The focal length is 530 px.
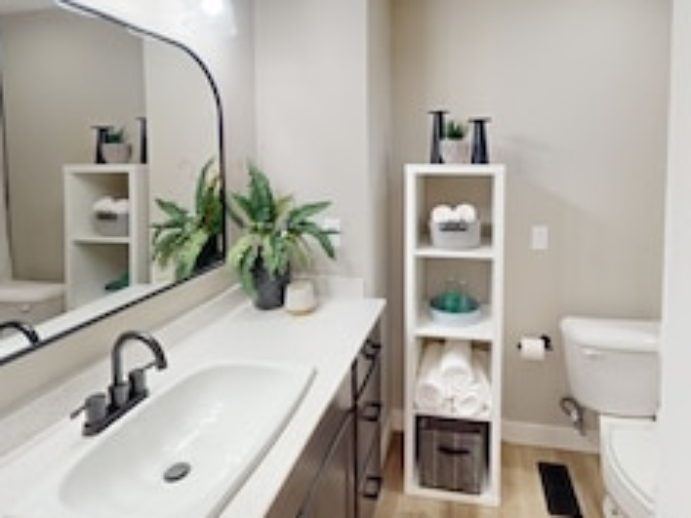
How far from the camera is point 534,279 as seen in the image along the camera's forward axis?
2.25 m

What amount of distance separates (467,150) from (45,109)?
137cm

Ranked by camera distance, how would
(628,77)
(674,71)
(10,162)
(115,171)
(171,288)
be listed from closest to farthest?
(674,71)
(10,162)
(115,171)
(171,288)
(628,77)

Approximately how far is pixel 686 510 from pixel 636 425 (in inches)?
49.5

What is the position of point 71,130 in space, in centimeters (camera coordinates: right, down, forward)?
(-59, -31, 124)

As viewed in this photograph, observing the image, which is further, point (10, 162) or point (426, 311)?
point (426, 311)

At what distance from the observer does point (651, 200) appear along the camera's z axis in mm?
2040

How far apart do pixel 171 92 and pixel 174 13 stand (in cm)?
22

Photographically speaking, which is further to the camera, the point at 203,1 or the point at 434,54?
the point at 434,54

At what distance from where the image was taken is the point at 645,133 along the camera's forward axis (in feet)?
6.48

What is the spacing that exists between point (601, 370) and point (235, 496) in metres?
1.56

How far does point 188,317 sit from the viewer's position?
1712 mm

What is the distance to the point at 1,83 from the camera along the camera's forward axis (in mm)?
1073

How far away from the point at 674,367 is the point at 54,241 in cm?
121

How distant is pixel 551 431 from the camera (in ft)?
7.85

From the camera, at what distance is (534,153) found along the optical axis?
212 centimetres

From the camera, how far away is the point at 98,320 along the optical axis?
4.46 feet

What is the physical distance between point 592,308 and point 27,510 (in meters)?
2.00

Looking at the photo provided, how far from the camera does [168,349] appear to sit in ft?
5.23

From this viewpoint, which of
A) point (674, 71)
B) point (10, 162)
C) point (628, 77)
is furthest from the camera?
point (628, 77)

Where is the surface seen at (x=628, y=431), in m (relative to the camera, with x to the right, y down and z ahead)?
(0.96, 0.54, 1.74)

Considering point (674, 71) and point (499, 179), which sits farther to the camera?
point (499, 179)

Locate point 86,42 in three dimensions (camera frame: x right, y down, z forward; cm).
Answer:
(-57, -52, 123)
